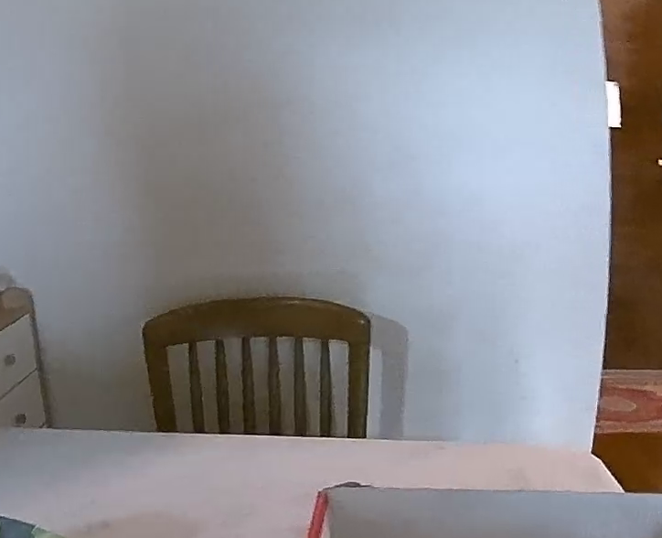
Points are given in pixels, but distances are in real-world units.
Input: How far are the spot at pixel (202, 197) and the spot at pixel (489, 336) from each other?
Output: Just about 2ft.
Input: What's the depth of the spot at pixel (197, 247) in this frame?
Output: It's 5ft away.
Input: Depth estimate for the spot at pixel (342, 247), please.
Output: Its depth is about 5ft.
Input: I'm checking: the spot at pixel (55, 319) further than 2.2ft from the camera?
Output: Yes.
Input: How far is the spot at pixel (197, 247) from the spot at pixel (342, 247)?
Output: The distance is about 1ft.
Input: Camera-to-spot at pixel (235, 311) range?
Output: The spot at pixel (235, 311) sits about 4ft away.
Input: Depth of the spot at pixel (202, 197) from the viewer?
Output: Somewhere near 5ft.
